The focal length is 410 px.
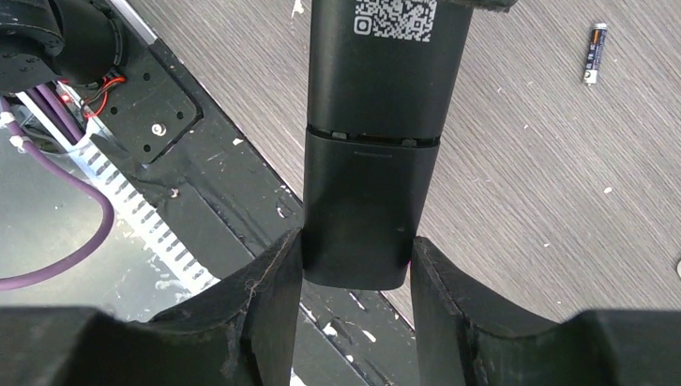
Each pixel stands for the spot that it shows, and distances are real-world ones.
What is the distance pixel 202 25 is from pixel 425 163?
0.274 metres

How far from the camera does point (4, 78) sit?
0.823 feet

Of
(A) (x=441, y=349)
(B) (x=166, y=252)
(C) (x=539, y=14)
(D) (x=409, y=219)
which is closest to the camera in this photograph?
(A) (x=441, y=349)

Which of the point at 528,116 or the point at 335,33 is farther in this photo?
the point at 528,116

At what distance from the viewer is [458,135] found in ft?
1.014

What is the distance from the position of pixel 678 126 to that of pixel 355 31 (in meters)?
0.307

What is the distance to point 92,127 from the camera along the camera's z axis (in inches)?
13.88

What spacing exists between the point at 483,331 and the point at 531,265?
0.949 feet

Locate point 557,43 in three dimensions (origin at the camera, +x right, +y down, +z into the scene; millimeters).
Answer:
(160, -110, 289)

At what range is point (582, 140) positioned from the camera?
0.295 m

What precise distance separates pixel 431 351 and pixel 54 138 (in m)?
0.381

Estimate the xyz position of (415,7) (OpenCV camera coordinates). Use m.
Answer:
(0.018, -0.045, 0.097)

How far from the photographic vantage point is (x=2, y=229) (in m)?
0.377

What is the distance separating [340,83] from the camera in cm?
10.9

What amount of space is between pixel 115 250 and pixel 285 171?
168mm

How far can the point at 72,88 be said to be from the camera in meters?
0.340

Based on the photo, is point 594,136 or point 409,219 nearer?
point 409,219

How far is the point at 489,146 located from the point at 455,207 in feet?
0.175

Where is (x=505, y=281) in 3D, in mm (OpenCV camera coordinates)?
(134, 71, 319)

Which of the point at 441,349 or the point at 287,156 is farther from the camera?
the point at 287,156

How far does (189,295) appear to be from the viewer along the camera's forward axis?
0.359 metres

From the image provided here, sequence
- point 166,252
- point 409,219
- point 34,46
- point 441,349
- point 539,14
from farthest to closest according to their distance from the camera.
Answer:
point 166,252 > point 539,14 > point 34,46 > point 409,219 > point 441,349

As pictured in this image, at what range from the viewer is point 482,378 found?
0.059 metres
